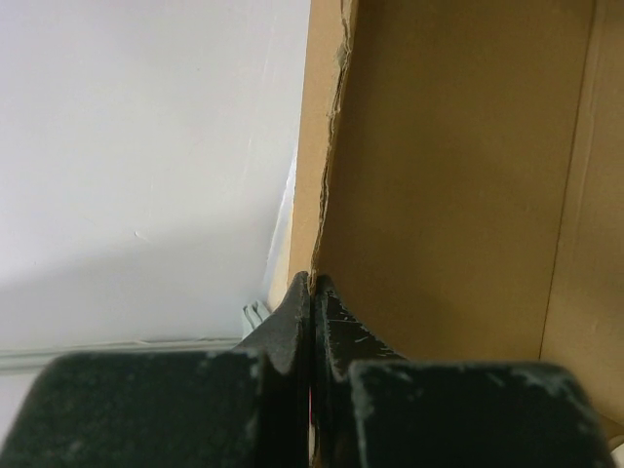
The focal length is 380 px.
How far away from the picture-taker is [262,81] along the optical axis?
1.978ft

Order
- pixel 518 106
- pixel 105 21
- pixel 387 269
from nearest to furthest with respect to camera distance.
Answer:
pixel 387 269 < pixel 518 106 < pixel 105 21

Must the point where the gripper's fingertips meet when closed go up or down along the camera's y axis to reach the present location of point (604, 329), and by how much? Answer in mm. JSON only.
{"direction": "down", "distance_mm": 34}

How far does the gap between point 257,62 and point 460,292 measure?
0.512 metres

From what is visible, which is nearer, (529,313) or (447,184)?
(447,184)

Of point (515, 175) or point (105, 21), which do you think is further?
point (105, 21)

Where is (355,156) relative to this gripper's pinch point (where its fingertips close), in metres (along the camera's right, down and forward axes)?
(0.017, -0.055, 0.027)

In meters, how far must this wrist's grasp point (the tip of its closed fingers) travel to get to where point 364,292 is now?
0.039

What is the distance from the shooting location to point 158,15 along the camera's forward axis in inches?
20.13

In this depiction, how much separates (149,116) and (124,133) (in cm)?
4.6

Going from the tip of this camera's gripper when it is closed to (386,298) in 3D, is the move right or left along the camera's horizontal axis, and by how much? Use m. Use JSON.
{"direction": "right", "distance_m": 0.033}

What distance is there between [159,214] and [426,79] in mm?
571

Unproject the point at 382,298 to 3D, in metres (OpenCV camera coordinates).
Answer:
(0.032, 0.031, 0.186)

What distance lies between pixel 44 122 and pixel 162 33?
0.207 meters

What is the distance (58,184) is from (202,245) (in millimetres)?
246

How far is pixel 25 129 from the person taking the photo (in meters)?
0.525

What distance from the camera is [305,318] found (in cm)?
9.8

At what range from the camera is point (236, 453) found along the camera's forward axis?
1.15 inches

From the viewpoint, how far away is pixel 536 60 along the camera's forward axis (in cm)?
21.0

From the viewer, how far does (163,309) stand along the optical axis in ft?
2.483

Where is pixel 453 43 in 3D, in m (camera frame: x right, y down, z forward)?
(0.069, -0.097, 0.192)

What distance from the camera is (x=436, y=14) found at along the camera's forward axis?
0.186 metres

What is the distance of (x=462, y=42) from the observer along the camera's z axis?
0.194 meters

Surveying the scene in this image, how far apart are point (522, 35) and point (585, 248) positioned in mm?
126

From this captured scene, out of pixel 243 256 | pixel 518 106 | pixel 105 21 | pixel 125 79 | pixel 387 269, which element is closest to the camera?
pixel 387 269

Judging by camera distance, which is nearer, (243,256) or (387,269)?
(387,269)

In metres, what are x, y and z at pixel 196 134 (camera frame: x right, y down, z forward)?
(-0.194, -0.161, 0.609)
